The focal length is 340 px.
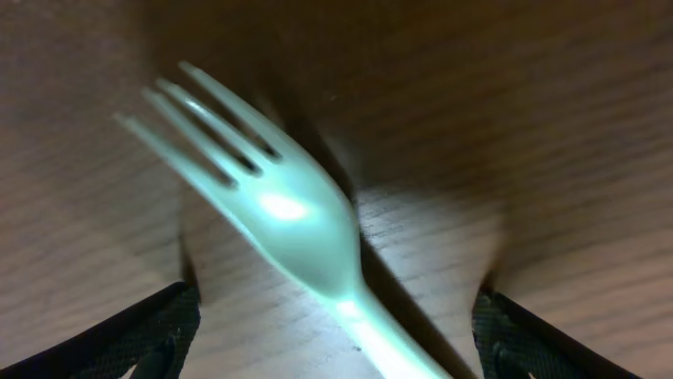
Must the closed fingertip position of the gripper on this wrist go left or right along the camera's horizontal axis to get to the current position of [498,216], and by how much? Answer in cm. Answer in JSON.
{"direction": "right", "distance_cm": 3.9}

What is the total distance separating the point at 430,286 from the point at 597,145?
5.1 centimetres

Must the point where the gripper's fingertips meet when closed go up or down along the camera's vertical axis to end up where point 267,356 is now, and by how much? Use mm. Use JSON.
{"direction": "down", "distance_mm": 19}

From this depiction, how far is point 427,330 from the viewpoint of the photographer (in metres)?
0.100

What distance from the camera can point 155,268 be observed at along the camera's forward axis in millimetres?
92

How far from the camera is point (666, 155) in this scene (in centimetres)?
7.2

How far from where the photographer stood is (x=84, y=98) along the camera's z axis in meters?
0.071

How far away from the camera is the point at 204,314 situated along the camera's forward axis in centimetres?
10.0

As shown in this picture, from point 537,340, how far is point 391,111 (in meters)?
0.054

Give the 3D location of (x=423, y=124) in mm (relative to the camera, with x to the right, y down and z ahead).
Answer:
(19, -13, 71)

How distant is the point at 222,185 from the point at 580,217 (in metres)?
0.083

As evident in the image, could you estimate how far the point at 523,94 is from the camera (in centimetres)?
6.7

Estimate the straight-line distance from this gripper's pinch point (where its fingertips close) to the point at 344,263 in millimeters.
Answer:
23

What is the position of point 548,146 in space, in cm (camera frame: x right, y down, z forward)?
(4.6, -0.9, 7.2)

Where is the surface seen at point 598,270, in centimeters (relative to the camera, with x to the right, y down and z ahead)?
(6.9, 2.1, 8.7)

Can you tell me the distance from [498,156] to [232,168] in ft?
0.188

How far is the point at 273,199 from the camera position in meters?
0.074

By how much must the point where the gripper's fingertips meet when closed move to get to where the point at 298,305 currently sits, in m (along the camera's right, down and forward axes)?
(-0.010, -0.001, 0.002)

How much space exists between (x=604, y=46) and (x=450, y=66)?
28 mm

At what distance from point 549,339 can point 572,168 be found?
36mm

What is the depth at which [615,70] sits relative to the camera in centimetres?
6.4

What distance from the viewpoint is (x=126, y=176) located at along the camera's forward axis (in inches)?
3.11
